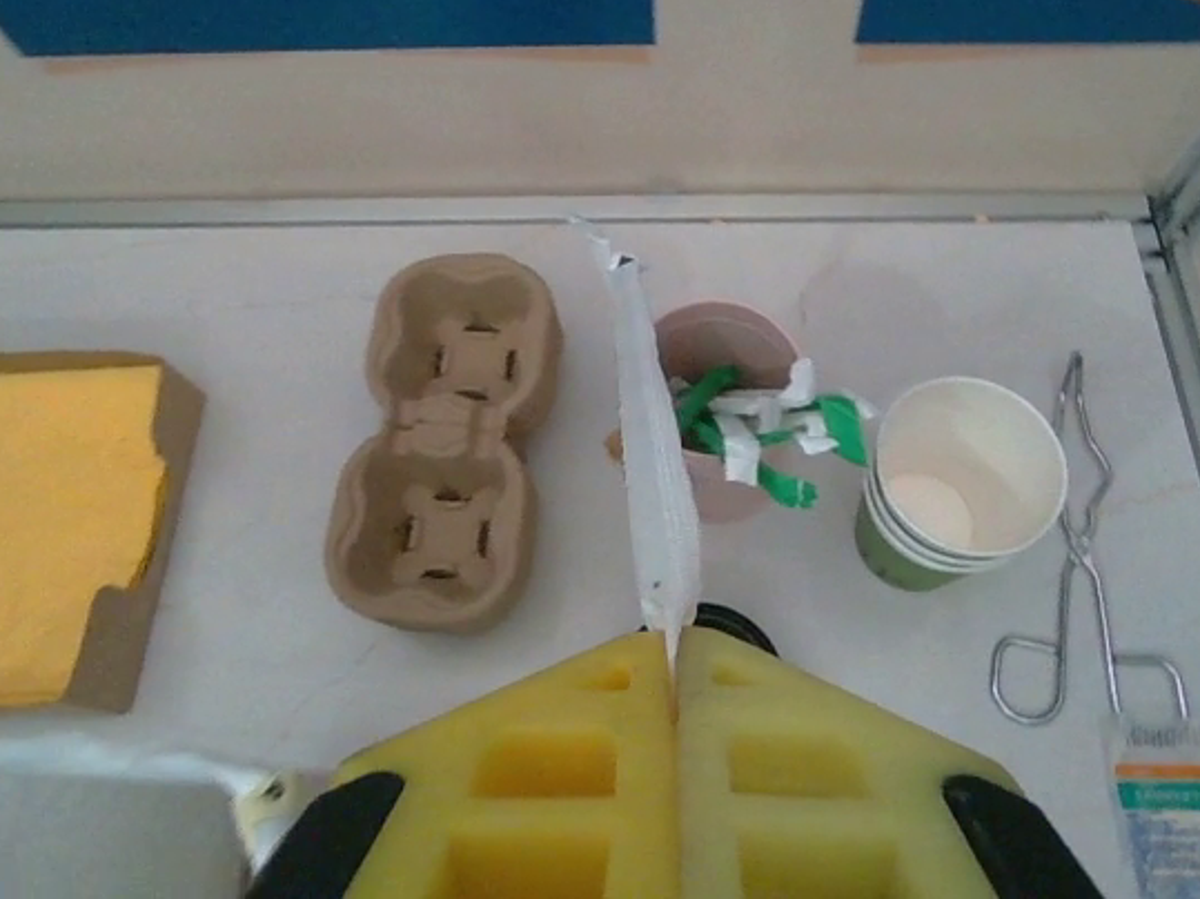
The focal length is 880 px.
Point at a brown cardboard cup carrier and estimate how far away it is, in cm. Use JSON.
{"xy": [433, 515], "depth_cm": 50.9}
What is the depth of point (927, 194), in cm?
67.4
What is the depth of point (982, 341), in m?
0.595
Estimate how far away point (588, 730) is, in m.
0.072
